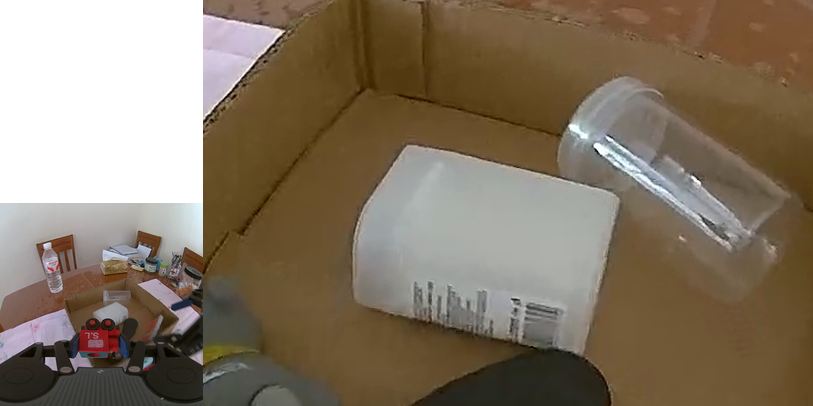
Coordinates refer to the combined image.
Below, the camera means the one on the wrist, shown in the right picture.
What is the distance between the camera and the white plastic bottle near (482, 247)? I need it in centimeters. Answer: 27.0 centimeters
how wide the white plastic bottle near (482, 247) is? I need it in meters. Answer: 0.084 meters
